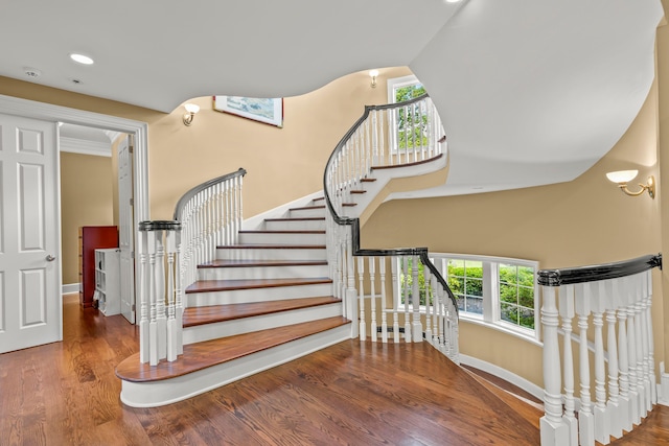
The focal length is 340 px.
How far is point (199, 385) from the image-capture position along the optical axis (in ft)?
7.04

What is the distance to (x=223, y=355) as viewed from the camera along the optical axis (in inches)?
90.1

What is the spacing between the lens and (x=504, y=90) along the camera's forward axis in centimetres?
244

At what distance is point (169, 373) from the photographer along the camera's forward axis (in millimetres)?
2047

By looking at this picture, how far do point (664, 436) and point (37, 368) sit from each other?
12.9ft

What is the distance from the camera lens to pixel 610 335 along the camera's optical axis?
1.61 m

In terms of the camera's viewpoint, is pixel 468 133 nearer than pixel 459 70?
No

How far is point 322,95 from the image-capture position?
19.6 ft

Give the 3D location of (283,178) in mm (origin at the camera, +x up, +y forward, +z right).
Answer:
(689, 5230, -777)

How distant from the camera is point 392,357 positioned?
2602 millimetres

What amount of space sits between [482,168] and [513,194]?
1431 millimetres

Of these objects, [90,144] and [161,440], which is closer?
[161,440]

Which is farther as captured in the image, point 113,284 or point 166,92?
point 113,284

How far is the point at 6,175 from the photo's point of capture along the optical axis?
9.85ft

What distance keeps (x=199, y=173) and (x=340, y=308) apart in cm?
235

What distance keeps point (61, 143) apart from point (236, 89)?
171 inches

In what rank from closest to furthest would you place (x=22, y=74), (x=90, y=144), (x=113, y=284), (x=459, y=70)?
1. (x=459, y=70)
2. (x=22, y=74)
3. (x=113, y=284)
4. (x=90, y=144)

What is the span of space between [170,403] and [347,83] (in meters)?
5.87

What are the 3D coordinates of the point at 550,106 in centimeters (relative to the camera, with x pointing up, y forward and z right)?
(86, 251, 159)

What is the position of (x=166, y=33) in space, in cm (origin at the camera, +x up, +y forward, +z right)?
(125, 225, -111)

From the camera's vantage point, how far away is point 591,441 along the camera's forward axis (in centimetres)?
149

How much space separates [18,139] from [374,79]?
542 cm

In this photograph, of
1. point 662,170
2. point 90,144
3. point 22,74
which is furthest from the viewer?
point 90,144
